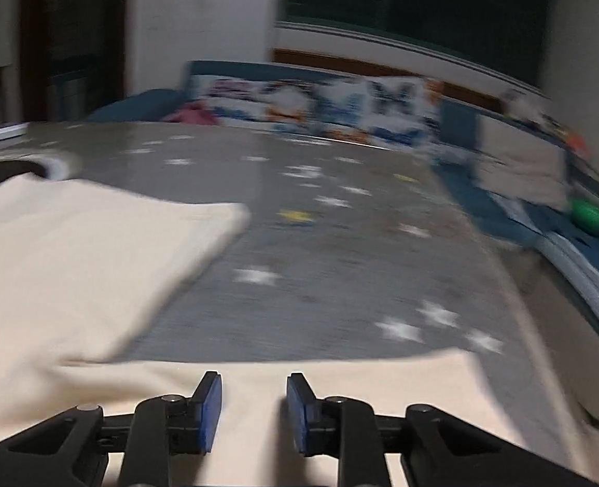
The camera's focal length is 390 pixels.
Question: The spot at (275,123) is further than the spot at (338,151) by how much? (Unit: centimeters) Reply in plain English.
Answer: It's 117.5cm farther away.

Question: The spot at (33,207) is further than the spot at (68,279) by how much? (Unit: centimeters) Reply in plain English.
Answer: It's 7.7cm farther away.

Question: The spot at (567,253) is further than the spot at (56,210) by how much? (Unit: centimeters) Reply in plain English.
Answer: It's 94.1cm farther away.

